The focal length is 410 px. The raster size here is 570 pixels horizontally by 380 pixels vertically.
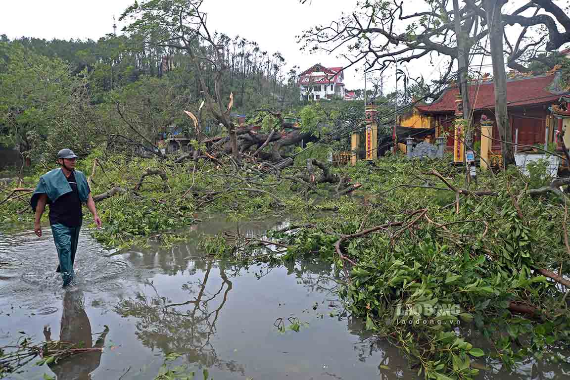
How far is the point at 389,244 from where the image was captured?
3602 mm

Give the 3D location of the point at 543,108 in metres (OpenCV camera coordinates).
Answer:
(9.13, -2.87, 14.65)

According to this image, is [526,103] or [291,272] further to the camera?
[526,103]

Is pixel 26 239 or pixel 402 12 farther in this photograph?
pixel 402 12

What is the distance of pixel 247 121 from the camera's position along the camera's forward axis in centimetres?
1619

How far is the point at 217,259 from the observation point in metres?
5.40

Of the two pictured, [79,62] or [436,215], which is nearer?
[436,215]

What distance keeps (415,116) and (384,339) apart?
17943 millimetres

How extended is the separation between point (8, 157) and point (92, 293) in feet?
87.0

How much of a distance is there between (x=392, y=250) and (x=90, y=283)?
322 cm

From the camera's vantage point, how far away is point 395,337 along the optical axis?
9.91ft

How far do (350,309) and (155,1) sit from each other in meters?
11.5

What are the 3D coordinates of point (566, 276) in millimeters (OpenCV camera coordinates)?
(2686, 829, 3961)

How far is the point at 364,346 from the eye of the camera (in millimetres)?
3146

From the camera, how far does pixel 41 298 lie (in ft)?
13.5

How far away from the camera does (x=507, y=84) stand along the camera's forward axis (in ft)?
53.3

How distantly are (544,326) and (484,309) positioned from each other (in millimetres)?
389

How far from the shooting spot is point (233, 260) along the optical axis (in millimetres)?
5324

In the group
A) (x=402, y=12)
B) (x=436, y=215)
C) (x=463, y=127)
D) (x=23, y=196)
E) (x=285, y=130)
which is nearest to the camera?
(x=436, y=215)

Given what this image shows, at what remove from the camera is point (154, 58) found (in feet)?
127

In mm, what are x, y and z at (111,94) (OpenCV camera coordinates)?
(-10085, -5568, 24125)

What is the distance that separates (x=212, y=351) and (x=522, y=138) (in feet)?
54.7

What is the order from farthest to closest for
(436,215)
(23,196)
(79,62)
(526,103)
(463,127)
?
1. (79,62)
2. (526,103)
3. (23,196)
4. (463,127)
5. (436,215)
